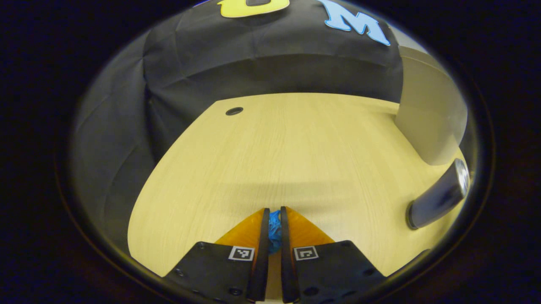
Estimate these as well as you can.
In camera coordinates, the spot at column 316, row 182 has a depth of 19.4 cm.
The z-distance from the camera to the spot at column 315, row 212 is 16.0 cm.
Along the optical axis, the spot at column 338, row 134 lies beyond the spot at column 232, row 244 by 19.6 cm.
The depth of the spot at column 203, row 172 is 23.7 cm.
